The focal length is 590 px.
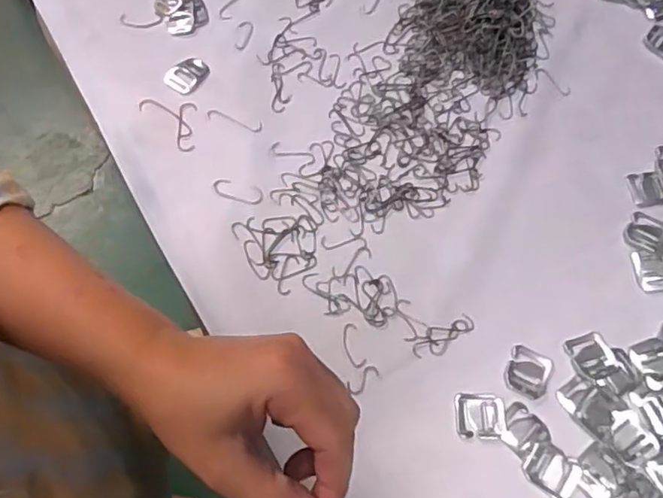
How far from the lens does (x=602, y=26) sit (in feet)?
1.891

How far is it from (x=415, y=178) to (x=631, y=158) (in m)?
0.195

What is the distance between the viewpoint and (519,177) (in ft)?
1.691

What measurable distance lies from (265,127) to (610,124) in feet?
1.025

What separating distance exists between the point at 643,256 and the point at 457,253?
6.05 inches

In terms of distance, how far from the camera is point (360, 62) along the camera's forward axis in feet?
1.778

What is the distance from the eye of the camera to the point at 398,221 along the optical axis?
1.622 ft

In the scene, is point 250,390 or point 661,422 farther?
point 661,422

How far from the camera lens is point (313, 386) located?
0.274m

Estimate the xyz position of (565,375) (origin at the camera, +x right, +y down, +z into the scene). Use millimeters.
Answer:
(174, 93, 460)

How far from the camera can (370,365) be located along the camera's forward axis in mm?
451

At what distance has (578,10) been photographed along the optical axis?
0.580 m

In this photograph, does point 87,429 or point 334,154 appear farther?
point 334,154

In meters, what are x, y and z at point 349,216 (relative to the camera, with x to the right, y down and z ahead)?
(0.014, -0.029, 0.490)

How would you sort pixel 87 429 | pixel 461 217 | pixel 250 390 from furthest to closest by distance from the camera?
pixel 461 217, pixel 87 429, pixel 250 390

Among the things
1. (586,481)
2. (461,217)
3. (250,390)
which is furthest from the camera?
(461,217)

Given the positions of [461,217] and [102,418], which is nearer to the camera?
[102,418]

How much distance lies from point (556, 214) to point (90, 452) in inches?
15.70

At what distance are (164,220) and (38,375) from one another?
16.3cm

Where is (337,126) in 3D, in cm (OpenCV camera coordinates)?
(0.4, -11.0, 51.5)

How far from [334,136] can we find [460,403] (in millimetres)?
240

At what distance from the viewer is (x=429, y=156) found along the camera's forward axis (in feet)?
1.687

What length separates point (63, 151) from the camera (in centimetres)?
137.1
